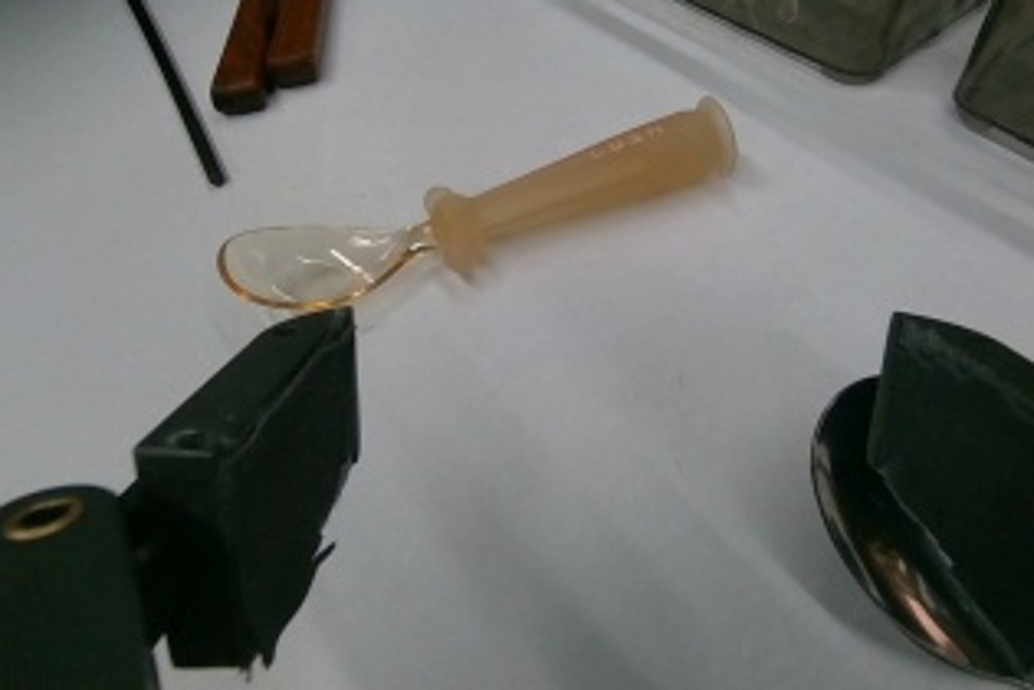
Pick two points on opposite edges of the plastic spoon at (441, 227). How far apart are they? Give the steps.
True size ≈ 13.2 cm
Endpoints: (232, 288), (733, 144)
Size in the image = √((733 - 232)² + (288 - 144)²) = 521 px
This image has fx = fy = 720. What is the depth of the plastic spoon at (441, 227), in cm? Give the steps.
Distance from the camera = focal length · true size / size in the image = 720 · 13.2 / 521 = 18.2 cm
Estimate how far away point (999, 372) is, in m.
0.075
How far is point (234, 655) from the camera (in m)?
0.066
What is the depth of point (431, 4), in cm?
26.4
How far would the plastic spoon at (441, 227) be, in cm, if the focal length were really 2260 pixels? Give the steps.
Distance from the camera = focal length · true size / size in the image = 2260 · 13.2 / 521 = 57.3 cm
